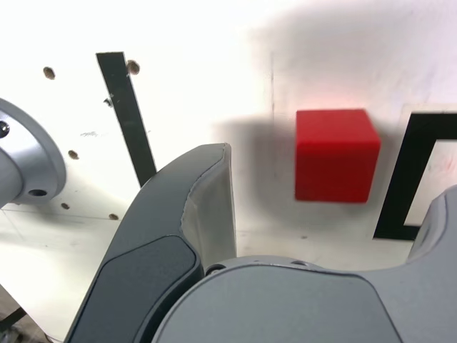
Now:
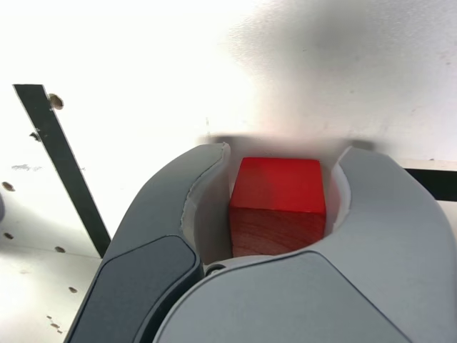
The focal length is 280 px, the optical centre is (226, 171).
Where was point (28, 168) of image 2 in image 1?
[95, 135]
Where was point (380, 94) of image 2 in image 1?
[430, 44]
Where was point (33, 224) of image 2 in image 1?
[92, 192]
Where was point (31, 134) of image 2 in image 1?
[105, 100]
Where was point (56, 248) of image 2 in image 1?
[110, 215]
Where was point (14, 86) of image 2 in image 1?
[96, 54]
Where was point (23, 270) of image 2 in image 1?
[74, 241]
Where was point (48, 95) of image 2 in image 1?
[127, 61]
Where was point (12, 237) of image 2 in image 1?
[68, 207]
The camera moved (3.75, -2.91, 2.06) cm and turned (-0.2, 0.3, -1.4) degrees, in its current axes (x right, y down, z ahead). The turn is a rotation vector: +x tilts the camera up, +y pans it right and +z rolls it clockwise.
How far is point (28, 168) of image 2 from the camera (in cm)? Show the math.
Same point in image 1: (95, 135)
Lens distortion: small
Without the rotation = (95, 135) rotated by (0.2, -0.3, 1.4) degrees = (94, 131)
Shift in x = 94 − 28 = 66 px
Pixels from centre = 94 − 226 = -132 px
Depth = (focal length × move right − pixels from centre × move ahead) / shift = (280 × 3.75 − (-132) × 2.06) / 66 = (1050 − (-271.92)) / 66 = 1321.92 / 66 = 20.0 cm
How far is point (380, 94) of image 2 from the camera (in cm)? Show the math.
Same point in image 1: (430, 44)
Lens distortion: small
Without the rotation = (430, 44) rotated by (0.2, -0.3, 1.4) degrees = (431, 48)
Shift in x = 431 − 380 = 51 px
Pixels from centre = 431 − 226 = 205 px
Depth = (focal length × move right − pixels from centre × move ahead) / shift = (280 × 3.75 − 205 × 2.06) / 51 = (1050 − 422.3) / 51 = 627.7 / 51 = 12.3 cm
